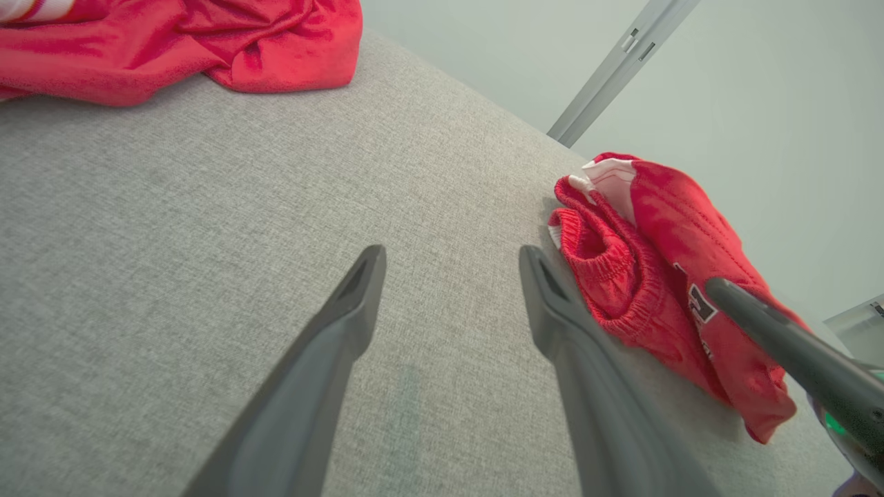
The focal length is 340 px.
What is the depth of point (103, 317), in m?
0.111
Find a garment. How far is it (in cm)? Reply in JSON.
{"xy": [667, 215], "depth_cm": 18.8}
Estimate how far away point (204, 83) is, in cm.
19.2
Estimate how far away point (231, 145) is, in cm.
17.4
